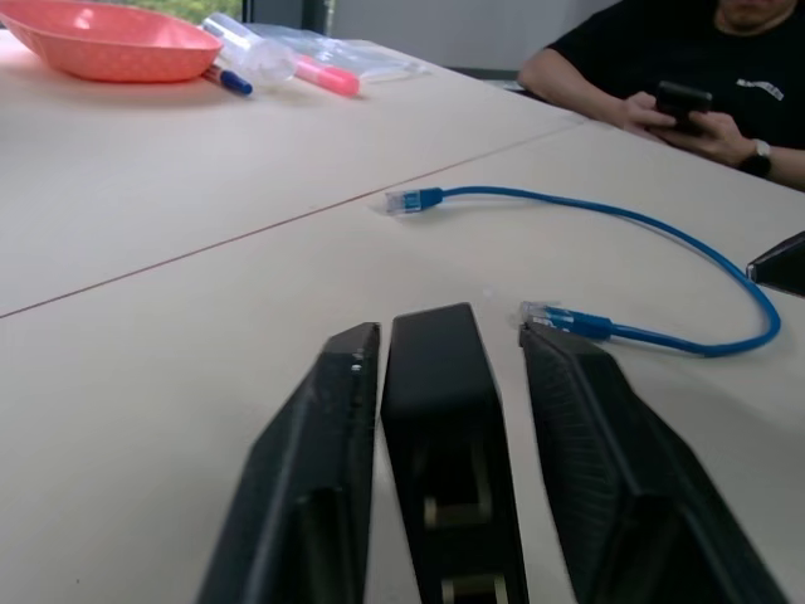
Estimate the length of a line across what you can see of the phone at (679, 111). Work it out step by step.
Physical size ≈ 7.4 cm
Endpoints: (675, 129), (686, 87)
Size in pixels = √((686 − 675)² + (129 − 87)²) = 43 px
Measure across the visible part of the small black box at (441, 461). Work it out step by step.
Physical size ≈ 1.8 cm
Endpoints: (392, 470), (509, 450)
Size in pixels = √((509 − 392)² + (470 − 450)²) = 119 px
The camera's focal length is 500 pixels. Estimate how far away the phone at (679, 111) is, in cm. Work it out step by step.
Depth = focal length × physical size ÷ size in pixels = 500 × 7.4 ÷ 43 = 86.0 cm
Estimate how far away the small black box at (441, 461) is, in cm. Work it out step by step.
Depth = focal length × physical size ÷ size in pixels = 500 × 1.8 ÷ 119 = 7.6 cm
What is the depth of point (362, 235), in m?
0.262
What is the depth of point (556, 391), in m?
0.074
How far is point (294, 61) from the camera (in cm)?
46.8
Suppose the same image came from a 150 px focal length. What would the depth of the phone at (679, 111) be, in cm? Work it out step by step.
Depth = focal length × physical size ÷ size in pixels = 150 × 7.4 ÷ 43 = 25.8 cm
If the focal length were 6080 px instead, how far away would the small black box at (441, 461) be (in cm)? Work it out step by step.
Depth = focal length × physical size ÷ size in pixels = 6080 × 1.8 ÷ 119 = 92.0 cm
